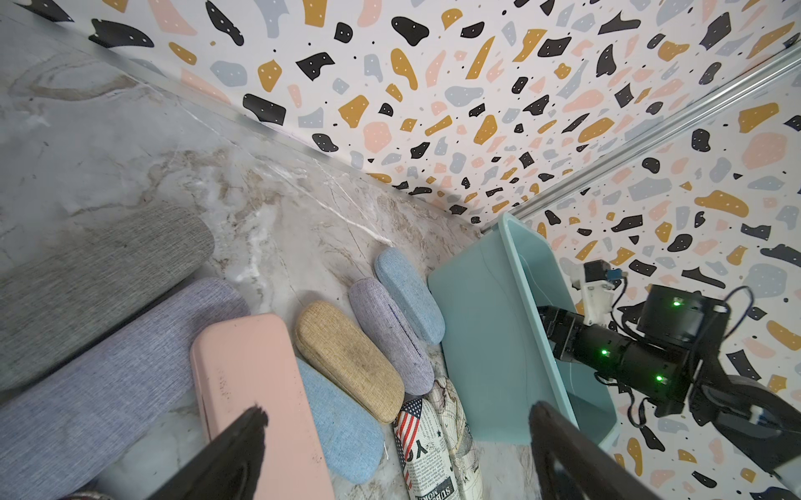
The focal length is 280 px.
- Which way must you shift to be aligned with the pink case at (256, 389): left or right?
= left
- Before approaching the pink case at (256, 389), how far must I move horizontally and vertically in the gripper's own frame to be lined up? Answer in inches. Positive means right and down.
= [-4.1, 3.5]
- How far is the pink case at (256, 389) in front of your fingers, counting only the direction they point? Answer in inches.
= 3.3
